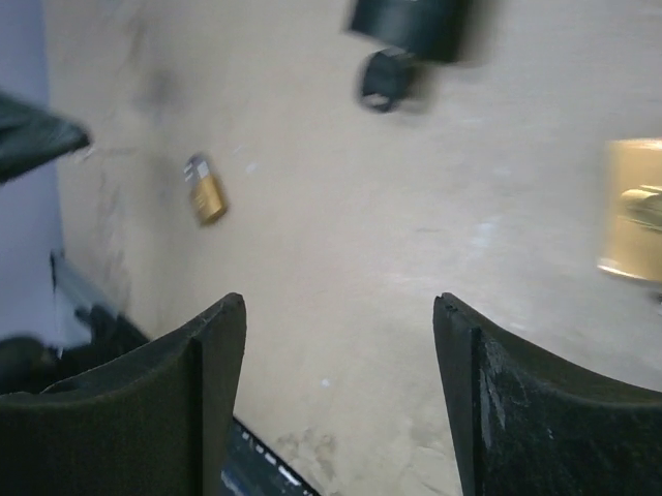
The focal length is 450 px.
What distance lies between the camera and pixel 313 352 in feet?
1.043

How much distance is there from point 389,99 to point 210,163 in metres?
0.202

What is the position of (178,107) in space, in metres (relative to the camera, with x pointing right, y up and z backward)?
(-0.133, 0.122, -0.397)

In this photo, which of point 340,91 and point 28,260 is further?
point 28,260

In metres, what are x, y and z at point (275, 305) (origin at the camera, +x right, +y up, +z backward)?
(-0.042, -0.043, -0.341)

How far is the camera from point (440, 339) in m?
0.140

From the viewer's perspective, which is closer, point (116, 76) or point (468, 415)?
point (468, 415)

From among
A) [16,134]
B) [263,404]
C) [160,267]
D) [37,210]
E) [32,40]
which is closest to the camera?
[16,134]

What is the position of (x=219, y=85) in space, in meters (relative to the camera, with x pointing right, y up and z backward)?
(-0.085, 0.125, -0.348)

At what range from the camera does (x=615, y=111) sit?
168 millimetres

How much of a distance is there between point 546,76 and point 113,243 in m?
0.523

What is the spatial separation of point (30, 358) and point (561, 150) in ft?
1.731

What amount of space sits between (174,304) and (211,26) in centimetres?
26.6

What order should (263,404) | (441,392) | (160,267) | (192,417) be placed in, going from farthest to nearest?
1. (160,267)
2. (263,404)
3. (441,392)
4. (192,417)

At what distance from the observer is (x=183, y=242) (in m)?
0.428

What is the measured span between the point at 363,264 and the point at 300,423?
150mm

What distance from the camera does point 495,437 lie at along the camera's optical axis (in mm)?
88

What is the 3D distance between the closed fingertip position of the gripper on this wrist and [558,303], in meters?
0.107

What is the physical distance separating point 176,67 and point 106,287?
0.344 m

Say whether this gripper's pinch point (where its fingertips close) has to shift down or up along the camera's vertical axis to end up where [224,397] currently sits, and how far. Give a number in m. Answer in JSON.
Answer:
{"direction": "down", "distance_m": 0.022}

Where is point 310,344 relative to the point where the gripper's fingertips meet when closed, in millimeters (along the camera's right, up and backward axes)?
(-17, -51, -170)

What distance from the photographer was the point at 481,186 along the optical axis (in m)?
0.212

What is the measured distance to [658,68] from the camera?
15.7cm

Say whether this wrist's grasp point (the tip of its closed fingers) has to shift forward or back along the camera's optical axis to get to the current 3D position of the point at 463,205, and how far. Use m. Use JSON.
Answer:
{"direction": "forward", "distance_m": 0.070}

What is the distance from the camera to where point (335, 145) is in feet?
0.895

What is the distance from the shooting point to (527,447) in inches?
2.89

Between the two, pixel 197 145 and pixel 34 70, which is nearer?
pixel 197 145
